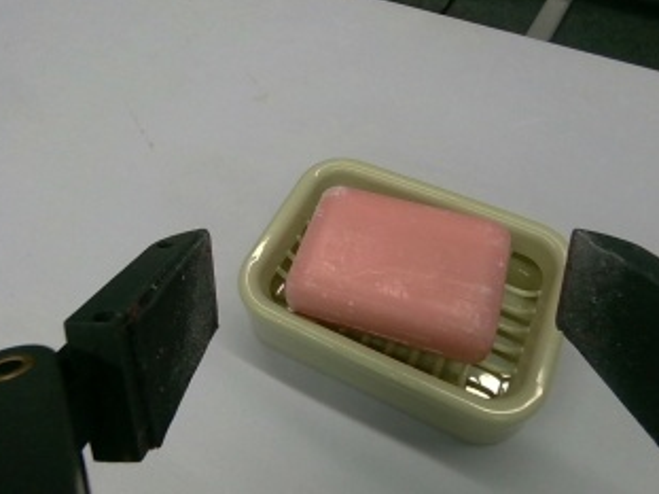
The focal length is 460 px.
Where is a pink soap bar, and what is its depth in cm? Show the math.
Pixel: (397, 270)
Edges: (302, 247), (501, 297)
Apparent span = sqrt((501 - 302)^2 + (297 - 247)^2) = 205 px
True span: about 7.4 cm
Depth = focal length * true span / apparent span = 460 * 7.4 / 205 = 16.6 cm
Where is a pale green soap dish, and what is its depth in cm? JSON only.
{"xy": [475, 399], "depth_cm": 15.4}
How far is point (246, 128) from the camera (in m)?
0.27
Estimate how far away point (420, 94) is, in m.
0.28
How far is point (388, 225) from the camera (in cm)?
17.4
